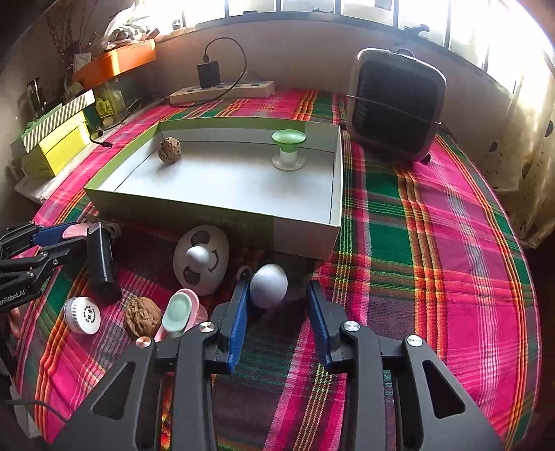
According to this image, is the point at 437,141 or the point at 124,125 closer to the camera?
the point at 437,141

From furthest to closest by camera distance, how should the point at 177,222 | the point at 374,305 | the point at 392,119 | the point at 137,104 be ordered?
the point at 137,104
the point at 392,119
the point at 177,222
the point at 374,305

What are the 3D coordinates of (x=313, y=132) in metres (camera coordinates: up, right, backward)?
(0.111, 0.041, -0.214)

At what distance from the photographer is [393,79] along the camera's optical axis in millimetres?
163

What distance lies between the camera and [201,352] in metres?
0.062

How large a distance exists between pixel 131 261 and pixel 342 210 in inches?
7.08

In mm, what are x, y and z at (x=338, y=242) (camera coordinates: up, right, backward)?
(-7, 46, -152)

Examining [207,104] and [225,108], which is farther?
[207,104]

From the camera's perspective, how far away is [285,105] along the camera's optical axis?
1.141 feet

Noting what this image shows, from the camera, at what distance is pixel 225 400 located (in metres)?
0.087

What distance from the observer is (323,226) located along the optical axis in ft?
0.382

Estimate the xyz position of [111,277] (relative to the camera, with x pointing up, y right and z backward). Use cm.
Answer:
(-3.0, -11.2, -11.2)

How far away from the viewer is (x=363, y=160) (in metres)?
0.224

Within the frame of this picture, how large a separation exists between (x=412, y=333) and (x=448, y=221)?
13.0 centimetres

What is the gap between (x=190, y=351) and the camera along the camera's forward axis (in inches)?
2.44

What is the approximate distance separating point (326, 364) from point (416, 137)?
0.815ft

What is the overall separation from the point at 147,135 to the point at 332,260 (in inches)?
10.66

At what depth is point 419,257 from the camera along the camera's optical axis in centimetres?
14.1

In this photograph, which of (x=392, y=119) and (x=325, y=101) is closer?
(x=392, y=119)

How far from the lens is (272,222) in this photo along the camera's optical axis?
0.404 feet

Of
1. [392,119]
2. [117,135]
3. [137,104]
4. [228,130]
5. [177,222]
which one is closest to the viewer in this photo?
[177,222]

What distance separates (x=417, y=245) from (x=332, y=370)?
13.5 centimetres

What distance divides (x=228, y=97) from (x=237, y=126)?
25.0 centimetres
